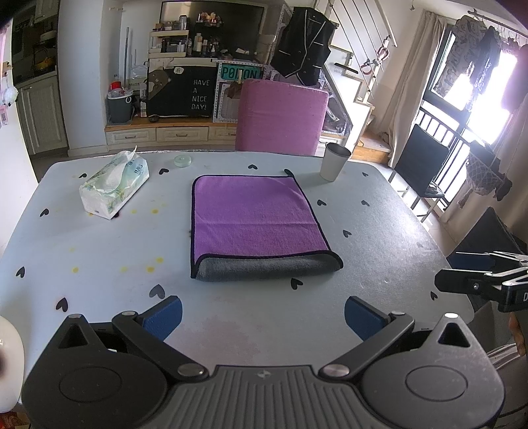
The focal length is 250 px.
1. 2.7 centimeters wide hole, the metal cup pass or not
no
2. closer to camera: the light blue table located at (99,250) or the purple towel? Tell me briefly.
The light blue table is nearer.
